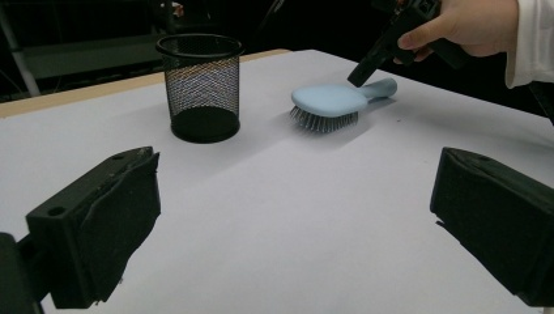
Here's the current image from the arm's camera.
Q1. Please estimate how far the hairbrush at <329, 100> lies from pixel <231, 144>. (Unit: centimeters) Answer in JSON.
A1. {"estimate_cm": 13.4}

Q2. I want the one farther from the camera, pixel <293, 233> or pixel <216, 280>. Answer in JSON.
A2. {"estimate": "pixel <293, 233>"}

